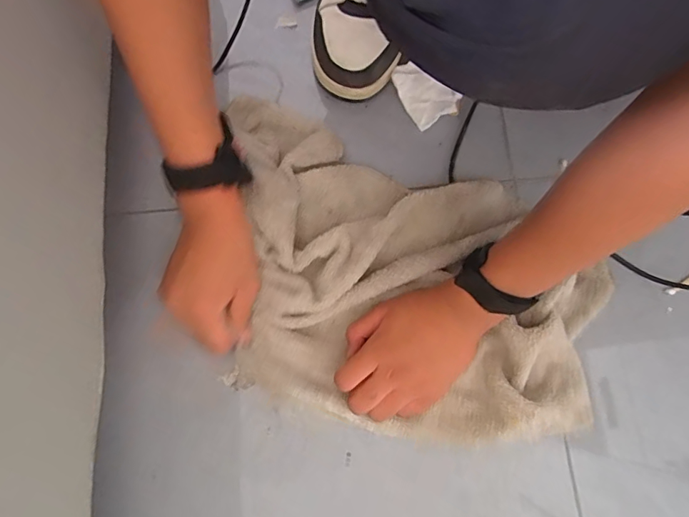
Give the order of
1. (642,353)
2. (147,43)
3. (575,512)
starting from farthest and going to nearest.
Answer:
(642,353) → (575,512) → (147,43)

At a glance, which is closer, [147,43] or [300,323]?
[147,43]

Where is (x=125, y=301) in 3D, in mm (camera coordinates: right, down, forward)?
(-220, 43, 473)

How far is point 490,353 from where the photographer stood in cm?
44.9

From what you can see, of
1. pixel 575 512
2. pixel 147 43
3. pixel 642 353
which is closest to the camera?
pixel 147 43

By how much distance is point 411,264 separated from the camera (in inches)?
17.99

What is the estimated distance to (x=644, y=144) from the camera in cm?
25.5

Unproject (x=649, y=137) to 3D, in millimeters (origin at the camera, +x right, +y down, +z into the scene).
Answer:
(163, -65, 252)

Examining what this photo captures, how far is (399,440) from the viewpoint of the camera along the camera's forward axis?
16.96 inches

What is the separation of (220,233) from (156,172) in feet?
0.512

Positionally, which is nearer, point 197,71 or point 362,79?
point 197,71

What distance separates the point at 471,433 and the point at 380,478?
9.2cm

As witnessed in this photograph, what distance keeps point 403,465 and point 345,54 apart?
1.341 feet

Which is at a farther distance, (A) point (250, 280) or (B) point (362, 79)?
(B) point (362, 79)

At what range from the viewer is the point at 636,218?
28.7 cm

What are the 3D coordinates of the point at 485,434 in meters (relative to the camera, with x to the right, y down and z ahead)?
(0.126, 0.157, 0.420)

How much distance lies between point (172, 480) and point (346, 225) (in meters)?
0.288

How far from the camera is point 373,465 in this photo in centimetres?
43.1

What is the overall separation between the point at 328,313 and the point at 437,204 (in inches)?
6.01

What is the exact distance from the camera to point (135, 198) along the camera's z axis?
49.3cm

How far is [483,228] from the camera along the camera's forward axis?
18.76 inches

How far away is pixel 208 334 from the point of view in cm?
41.1

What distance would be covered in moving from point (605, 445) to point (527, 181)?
272 mm
